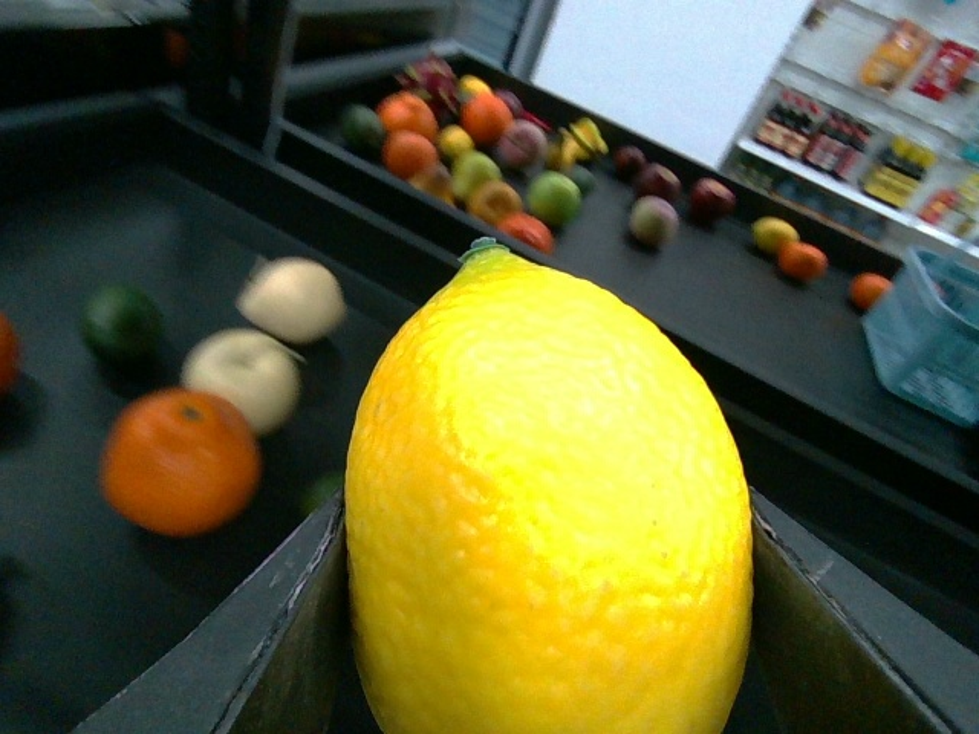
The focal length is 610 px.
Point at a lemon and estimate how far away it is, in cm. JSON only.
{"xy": [551, 505], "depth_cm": 7.0}
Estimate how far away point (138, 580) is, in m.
0.394
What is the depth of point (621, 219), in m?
1.157
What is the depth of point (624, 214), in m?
1.174
